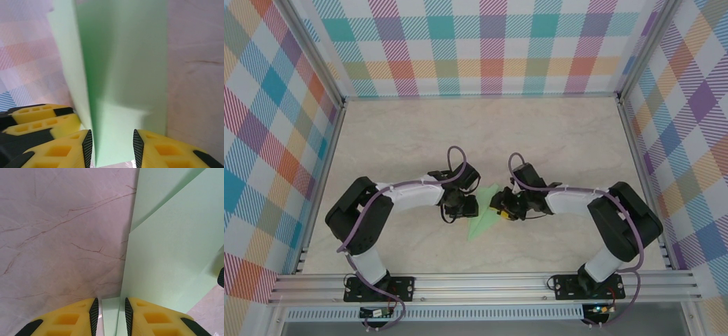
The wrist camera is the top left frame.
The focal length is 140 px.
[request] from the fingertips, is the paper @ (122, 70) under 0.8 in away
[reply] no
